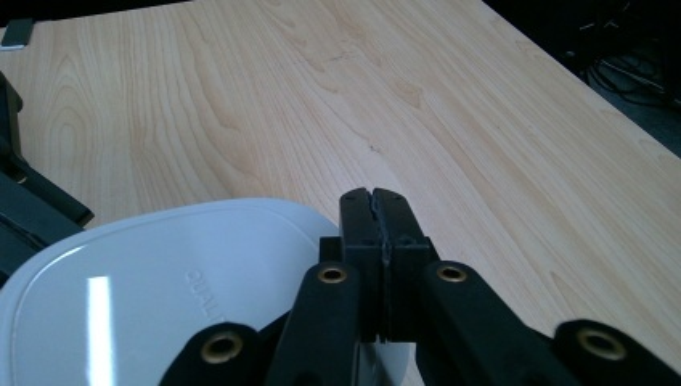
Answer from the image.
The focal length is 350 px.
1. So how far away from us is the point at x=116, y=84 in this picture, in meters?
Around 0.315 m.
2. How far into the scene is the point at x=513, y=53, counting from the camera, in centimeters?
Around 38.1 cm.
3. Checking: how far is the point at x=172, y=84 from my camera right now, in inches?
Around 12.5 in.
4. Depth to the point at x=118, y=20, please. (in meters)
Around 0.371 m.
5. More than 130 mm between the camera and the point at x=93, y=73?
Yep.
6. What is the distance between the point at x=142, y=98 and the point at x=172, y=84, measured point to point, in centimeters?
Around 2.9 cm.
